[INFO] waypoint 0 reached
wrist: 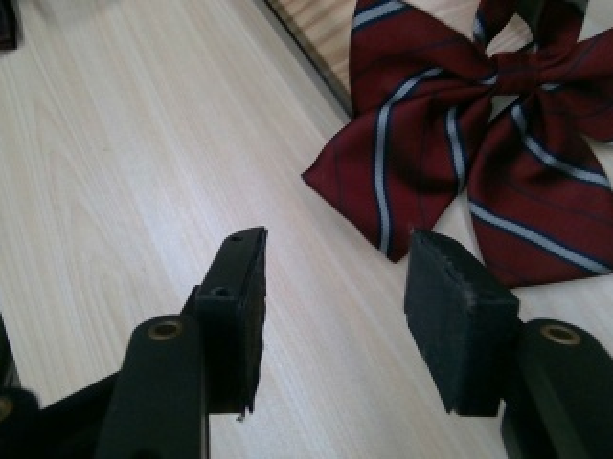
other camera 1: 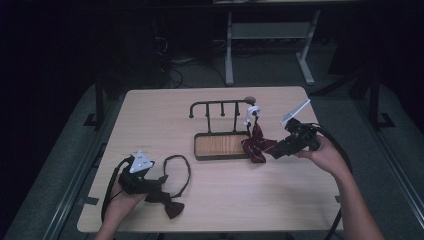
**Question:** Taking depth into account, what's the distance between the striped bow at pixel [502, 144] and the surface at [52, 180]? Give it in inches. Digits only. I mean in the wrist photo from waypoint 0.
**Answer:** 10.0

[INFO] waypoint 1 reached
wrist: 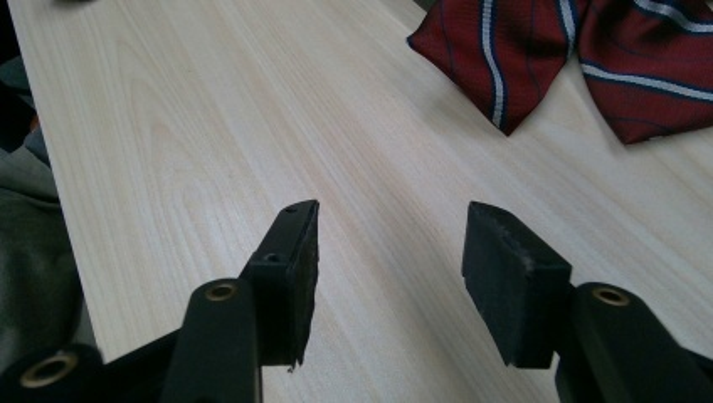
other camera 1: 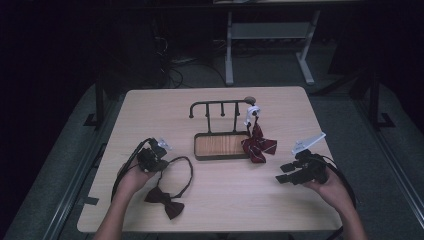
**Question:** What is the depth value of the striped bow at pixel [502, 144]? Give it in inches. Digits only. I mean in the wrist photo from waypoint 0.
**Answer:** 7.4

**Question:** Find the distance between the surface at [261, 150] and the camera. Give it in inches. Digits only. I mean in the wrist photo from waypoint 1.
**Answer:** 7.4

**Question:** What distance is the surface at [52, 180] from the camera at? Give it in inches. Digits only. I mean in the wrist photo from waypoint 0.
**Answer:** 9.9

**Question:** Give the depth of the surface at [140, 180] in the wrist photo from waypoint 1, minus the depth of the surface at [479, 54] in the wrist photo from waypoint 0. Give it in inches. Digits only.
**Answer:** 1.5

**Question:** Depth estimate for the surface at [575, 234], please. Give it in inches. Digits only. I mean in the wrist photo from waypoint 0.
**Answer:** 7.1

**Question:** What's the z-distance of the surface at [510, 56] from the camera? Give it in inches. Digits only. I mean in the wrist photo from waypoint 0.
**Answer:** 6.5

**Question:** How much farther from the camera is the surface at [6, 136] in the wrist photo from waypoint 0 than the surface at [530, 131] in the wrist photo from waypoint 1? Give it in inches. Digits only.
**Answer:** 4.3

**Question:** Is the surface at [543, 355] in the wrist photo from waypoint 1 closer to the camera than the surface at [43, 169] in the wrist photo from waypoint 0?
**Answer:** Yes

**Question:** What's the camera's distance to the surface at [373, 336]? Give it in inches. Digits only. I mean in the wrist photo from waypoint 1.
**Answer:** 5.8

